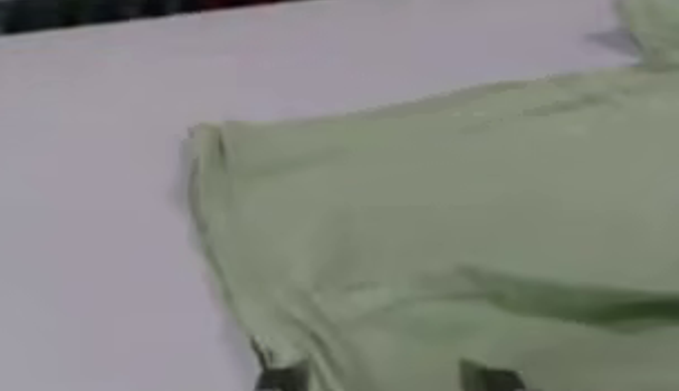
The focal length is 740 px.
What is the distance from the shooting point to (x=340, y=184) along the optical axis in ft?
1.463

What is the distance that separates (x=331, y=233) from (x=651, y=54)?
335mm

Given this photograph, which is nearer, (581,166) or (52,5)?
(581,166)

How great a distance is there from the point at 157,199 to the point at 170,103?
0.402ft

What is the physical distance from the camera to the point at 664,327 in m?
0.327

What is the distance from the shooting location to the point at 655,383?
30.0 centimetres

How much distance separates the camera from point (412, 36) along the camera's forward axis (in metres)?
0.624

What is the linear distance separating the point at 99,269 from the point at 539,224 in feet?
0.782

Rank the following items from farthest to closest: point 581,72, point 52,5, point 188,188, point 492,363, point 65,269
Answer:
point 52,5 → point 581,72 → point 188,188 → point 65,269 → point 492,363

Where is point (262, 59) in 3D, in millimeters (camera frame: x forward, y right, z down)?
(600, -63, -110)

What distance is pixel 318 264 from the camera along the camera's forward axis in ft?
1.252

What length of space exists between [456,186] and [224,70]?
0.770 ft

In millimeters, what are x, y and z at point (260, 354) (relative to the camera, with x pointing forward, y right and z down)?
(326, -35, 70)

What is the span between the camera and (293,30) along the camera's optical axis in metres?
0.646

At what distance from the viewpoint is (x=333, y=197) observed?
43.5cm

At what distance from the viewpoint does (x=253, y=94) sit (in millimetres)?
549

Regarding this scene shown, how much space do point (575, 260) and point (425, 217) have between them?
8.5 cm

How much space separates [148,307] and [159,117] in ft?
0.648

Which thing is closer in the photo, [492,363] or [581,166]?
[492,363]

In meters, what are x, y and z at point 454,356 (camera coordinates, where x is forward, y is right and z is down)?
(0.312, 0.049, 0.068)

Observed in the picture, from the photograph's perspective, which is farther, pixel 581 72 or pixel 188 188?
pixel 581 72

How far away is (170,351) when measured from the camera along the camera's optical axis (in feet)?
1.106

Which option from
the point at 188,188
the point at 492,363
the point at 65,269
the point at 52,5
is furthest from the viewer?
the point at 52,5
